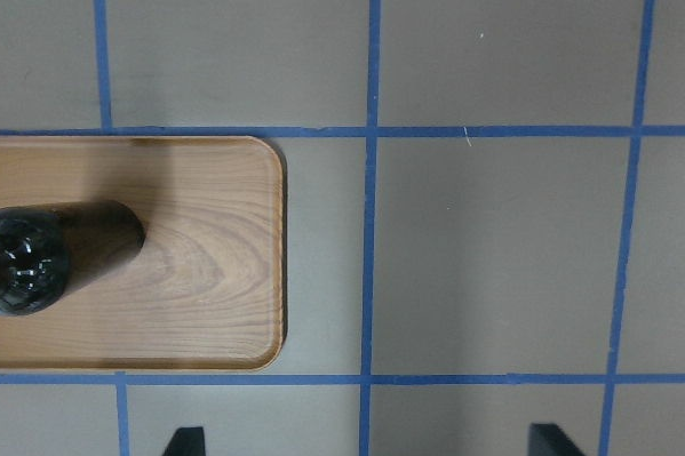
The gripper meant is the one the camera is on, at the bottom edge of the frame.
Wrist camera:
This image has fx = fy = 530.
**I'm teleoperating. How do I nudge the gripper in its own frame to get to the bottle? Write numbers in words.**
Twenty centimetres left / three centimetres up / seventeen centimetres forward

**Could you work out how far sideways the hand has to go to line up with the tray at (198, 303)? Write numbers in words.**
Thirteen centimetres left

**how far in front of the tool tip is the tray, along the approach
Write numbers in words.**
Thirty-five centimetres

